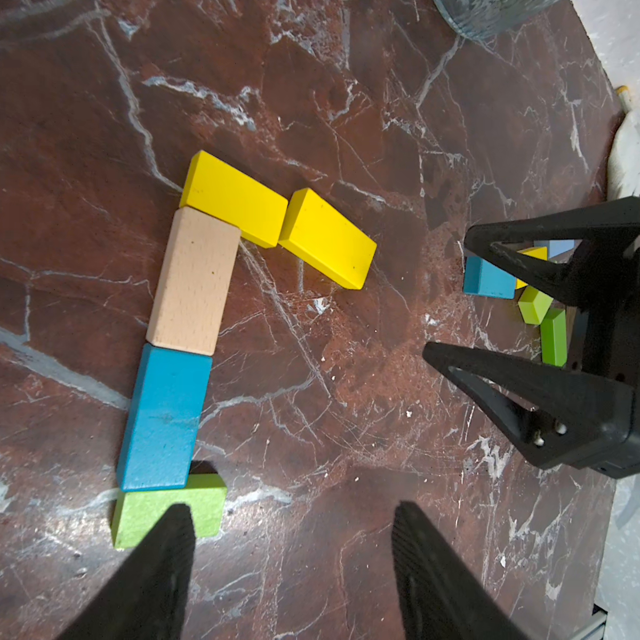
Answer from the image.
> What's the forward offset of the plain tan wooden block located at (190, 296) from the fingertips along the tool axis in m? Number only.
0.087
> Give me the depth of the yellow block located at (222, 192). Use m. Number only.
0.169
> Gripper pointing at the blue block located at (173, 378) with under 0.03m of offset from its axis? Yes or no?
no
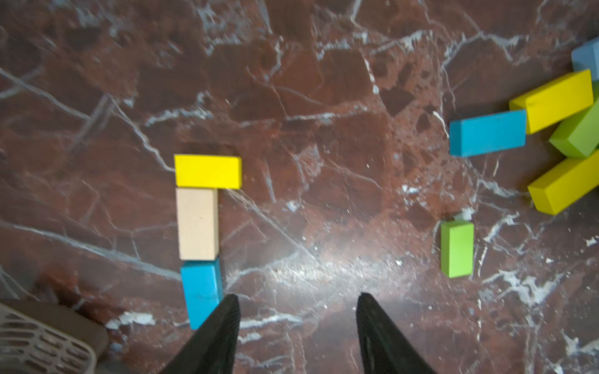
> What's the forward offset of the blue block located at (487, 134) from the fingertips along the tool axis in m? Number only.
0.120
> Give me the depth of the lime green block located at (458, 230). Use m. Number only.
0.200
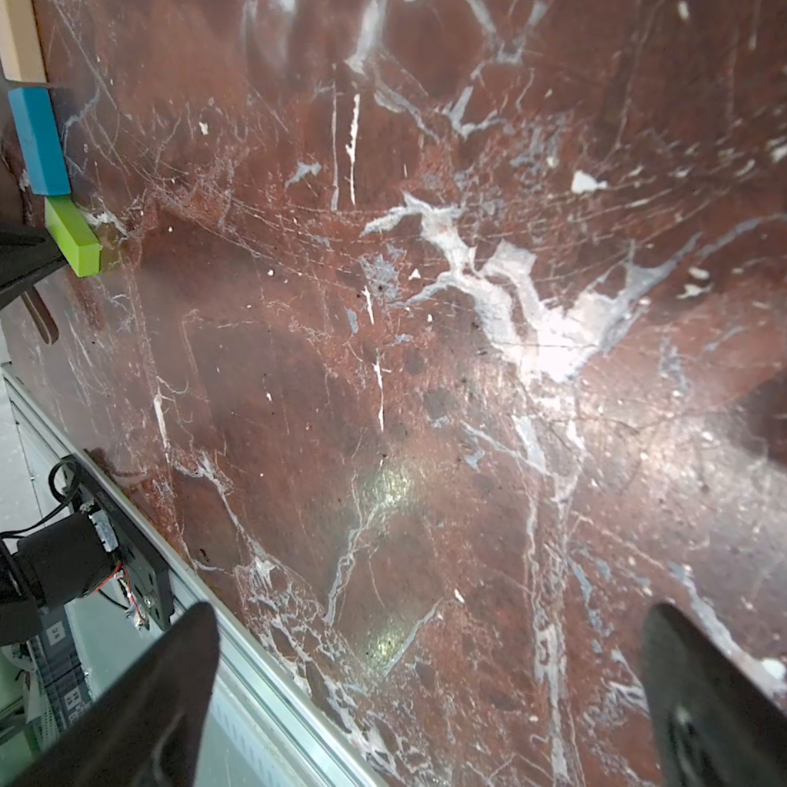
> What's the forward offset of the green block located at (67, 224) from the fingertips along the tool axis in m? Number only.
0.258
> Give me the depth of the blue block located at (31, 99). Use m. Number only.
0.315
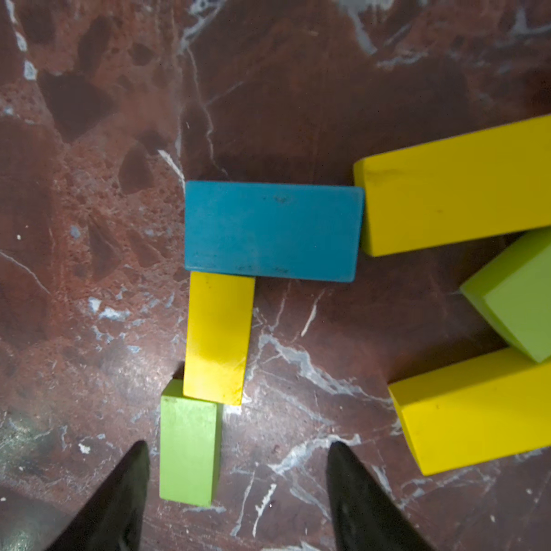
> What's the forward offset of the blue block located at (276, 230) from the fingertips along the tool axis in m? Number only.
0.039
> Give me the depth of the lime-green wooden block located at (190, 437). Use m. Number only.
0.131
